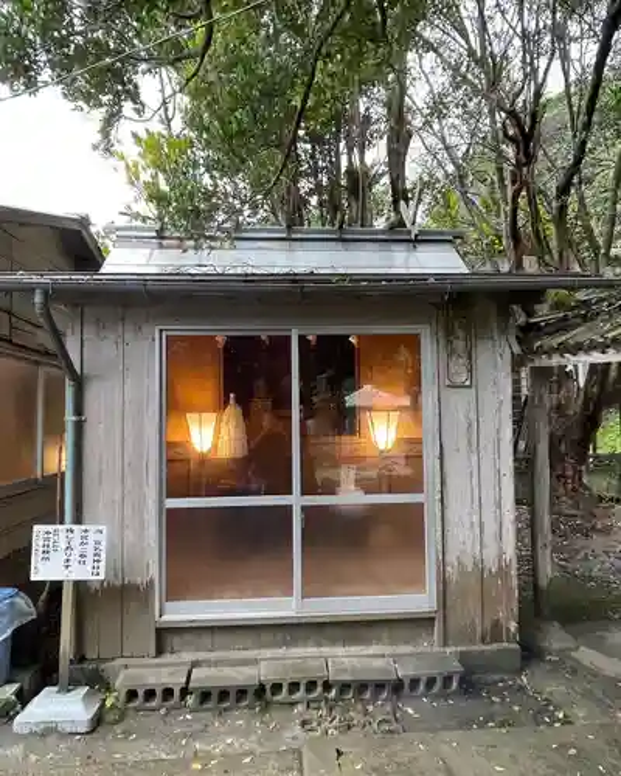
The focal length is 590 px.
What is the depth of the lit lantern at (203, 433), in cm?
478.1
